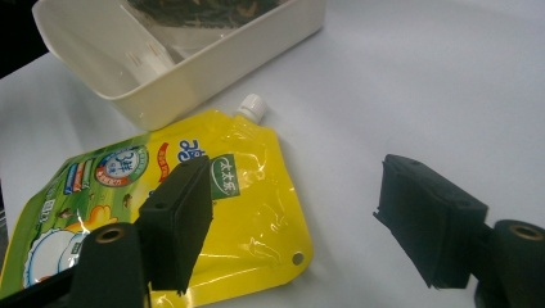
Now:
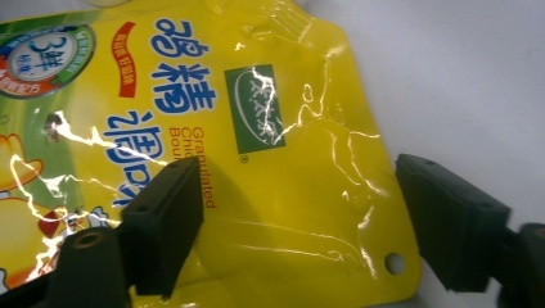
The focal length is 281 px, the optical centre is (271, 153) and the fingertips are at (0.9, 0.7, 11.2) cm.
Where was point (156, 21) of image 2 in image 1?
[179, 141]
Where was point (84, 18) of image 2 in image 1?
[141, 140]
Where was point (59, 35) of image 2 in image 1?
[130, 151]
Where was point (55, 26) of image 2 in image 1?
[128, 146]
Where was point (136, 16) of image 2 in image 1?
[169, 138]
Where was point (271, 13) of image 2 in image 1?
[237, 125]
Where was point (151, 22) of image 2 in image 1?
[177, 142]
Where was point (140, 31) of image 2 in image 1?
[171, 149]
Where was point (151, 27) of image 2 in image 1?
[177, 146]
